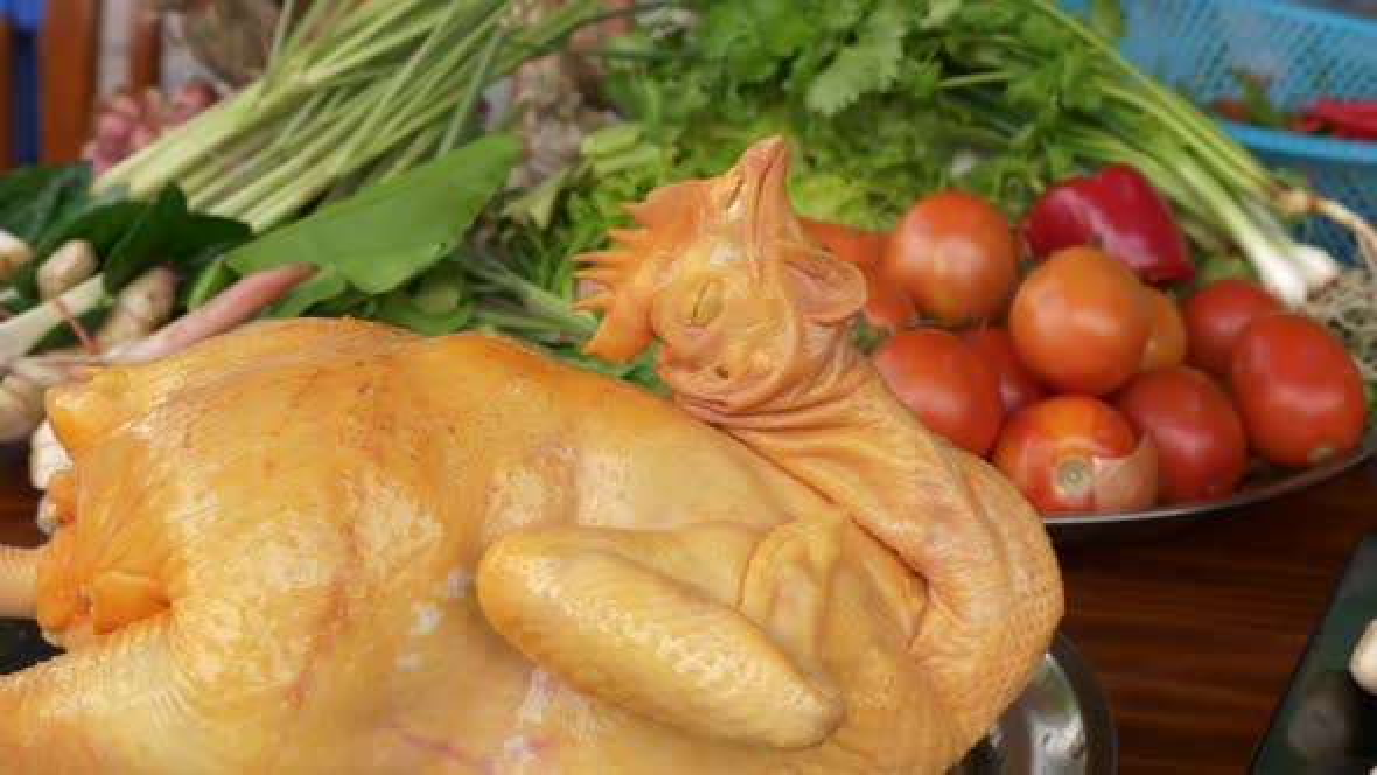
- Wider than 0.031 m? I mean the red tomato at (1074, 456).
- yes
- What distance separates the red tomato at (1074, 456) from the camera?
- 88.6 cm
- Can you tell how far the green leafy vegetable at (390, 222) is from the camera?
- 98.5 cm
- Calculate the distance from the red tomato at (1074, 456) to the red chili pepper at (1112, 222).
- 20.9 cm
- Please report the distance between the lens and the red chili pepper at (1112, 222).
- 105.8 cm
